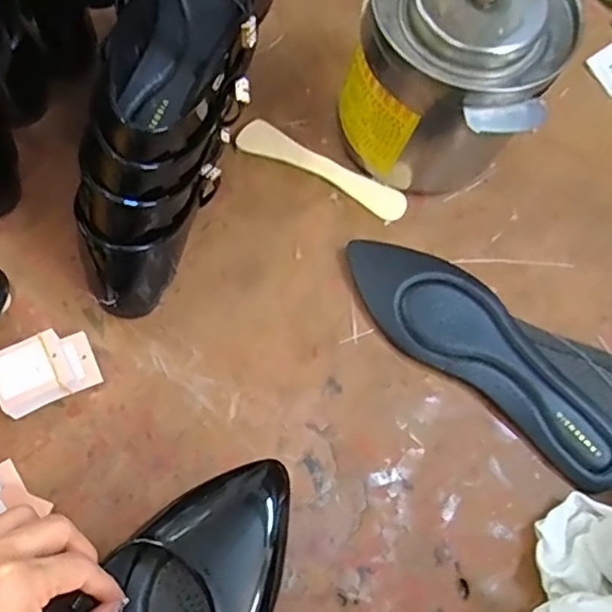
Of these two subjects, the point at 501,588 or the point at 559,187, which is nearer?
the point at 501,588

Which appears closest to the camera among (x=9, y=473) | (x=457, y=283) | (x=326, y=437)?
(x=9, y=473)

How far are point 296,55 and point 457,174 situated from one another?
0.168m

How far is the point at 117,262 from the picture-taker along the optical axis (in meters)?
0.382

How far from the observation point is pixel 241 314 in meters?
0.437

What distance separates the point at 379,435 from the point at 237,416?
0.325 feet

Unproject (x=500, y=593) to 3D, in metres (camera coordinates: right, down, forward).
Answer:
(0.123, 0.185, 0.384)

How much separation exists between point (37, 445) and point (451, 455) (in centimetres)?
27.9

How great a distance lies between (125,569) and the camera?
0.314m

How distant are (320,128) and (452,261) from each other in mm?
154

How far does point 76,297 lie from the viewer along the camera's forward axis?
16.58 inches

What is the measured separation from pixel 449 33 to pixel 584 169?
192mm

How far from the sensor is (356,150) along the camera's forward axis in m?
0.503

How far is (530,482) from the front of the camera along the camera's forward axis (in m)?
0.425

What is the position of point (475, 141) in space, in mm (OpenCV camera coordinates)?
(121, -119, 496)

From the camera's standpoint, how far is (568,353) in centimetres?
46.4

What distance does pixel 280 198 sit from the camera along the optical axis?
19.16 inches

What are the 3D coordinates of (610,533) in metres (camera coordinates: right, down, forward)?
(0.184, 0.141, 0.382)

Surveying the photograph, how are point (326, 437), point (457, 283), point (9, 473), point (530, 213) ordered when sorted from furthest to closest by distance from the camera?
1. point (530, 213)
2. point (457, 283)
3. point (326, 437)
4. point (9, 473)

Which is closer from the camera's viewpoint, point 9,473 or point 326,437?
point 9,473

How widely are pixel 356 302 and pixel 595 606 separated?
242 mm

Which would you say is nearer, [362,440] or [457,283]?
[362,440]

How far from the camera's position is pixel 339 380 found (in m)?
0.430
